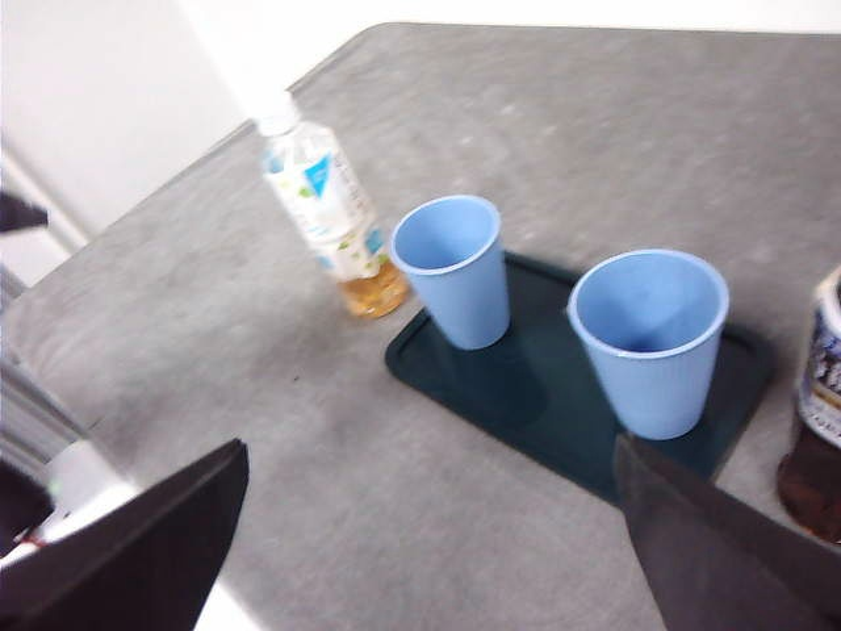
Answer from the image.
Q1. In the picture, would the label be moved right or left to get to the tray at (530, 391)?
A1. Left

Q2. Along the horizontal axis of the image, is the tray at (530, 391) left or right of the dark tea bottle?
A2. Left

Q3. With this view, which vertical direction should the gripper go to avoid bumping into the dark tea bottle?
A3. Up

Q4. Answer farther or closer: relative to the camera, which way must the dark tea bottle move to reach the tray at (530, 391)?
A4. Farther

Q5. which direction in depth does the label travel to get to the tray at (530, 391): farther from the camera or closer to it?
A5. Farther

